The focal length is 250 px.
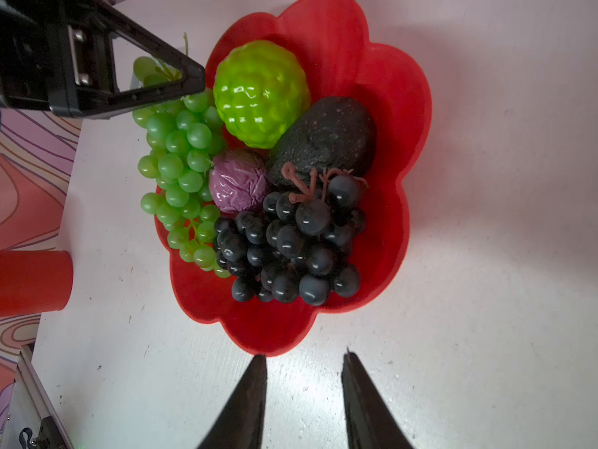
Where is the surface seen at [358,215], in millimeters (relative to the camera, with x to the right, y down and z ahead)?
(38, -5, 160)

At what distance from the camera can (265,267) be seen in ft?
0.583

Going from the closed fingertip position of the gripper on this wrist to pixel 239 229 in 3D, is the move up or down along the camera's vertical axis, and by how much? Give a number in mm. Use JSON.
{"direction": "up", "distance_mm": 47}

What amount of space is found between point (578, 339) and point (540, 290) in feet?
0.090

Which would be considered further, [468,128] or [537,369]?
[468,128]

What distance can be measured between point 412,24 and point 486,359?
0.235 metres

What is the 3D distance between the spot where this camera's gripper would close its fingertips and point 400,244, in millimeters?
79

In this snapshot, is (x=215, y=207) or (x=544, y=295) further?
(x=215, y=207)

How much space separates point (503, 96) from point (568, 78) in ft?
0.104

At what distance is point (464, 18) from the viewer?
0.179m

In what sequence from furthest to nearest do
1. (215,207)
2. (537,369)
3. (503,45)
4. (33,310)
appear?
(33,310)
(215,207)
(503,45)
(537,369)

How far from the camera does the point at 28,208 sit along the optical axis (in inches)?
21.06

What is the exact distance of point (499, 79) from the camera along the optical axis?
164 millimetres

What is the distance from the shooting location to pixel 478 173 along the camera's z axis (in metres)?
0.164

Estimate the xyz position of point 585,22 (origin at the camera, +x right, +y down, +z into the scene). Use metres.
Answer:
(0.173, -0.113, 0.145)

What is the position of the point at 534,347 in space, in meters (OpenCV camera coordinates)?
(0.137, 0.066, 0.141)

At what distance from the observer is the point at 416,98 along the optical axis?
144 millimetres

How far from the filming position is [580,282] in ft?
0.439

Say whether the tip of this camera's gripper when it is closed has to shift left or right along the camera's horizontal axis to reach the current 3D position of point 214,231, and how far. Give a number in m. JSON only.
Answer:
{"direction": "left", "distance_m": 0.082}

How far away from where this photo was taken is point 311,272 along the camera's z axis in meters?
0.152

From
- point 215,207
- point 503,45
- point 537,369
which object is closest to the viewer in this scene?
point 537,369

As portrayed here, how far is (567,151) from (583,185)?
0.020m

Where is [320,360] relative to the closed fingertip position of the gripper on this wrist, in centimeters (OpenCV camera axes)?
(1.4, 5.4, 11.3)

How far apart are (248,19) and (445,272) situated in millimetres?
252

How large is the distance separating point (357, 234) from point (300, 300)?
2.50 inches

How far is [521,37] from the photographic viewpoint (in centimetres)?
16.0
